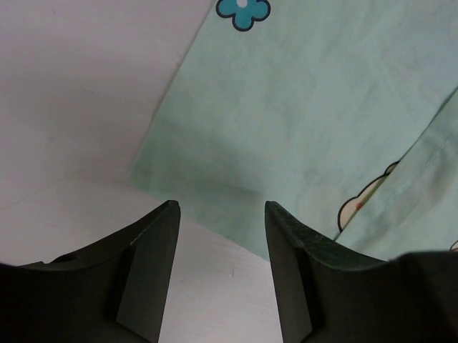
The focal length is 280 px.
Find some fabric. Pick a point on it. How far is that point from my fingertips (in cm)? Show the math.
Where the fingertips would meet: pixel (219, 206), depth ≈ 14.9 cm
Fabric: pixel (295, 100), depth ≈ 14.6 cm
Forward = object depth - fingertip depth = 14.6 - 14.9 = -0.3 cm
Right of the fingertips ≈ 3.9 cm
Down from the fingertips ≈ -5.6 cm
Total distance = sqrt(forward^2 + right^2 + down^2) = sqrt((-0.3)^2 + 3.9^2 + (-5.6)^2) = 6.8 cm
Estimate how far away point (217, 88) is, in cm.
14.4
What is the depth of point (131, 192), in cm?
16.3
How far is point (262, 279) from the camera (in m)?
0.18
